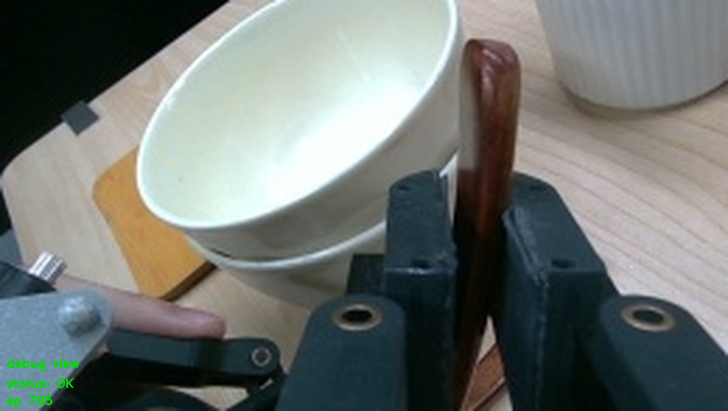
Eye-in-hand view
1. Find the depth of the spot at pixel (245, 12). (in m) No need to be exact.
0.49 m.
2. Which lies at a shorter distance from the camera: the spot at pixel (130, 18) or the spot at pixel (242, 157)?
The spot at pixel (242, 157).
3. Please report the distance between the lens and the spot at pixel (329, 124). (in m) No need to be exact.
0.26 m.
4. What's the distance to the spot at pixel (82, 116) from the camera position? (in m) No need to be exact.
0.49 m.
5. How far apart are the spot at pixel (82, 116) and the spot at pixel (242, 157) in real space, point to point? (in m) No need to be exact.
0.29 m.
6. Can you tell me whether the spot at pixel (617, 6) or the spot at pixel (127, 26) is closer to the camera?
The spot at pixel (617, 6).
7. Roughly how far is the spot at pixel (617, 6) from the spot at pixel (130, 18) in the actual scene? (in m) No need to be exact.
1.06 m.
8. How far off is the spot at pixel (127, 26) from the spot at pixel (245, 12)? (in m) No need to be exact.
0.70 m.
